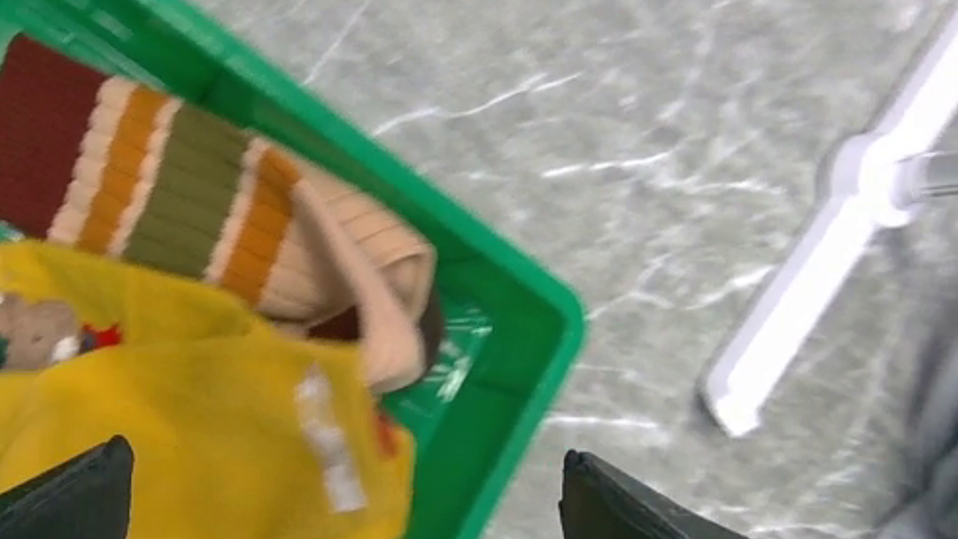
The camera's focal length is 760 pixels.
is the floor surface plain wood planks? No, it's a grey marbled surface with white veins.
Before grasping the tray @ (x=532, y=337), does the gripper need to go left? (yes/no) No.
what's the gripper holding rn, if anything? Nothing visible between the tips
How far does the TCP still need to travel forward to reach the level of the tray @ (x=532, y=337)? 15.1 cm.
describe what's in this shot A green plastic bin holding a striped knit item and a yellow fabric item sits on a grey marbled surface, with a white bar-like stand leg at right and dark gripper tips at the bottom.
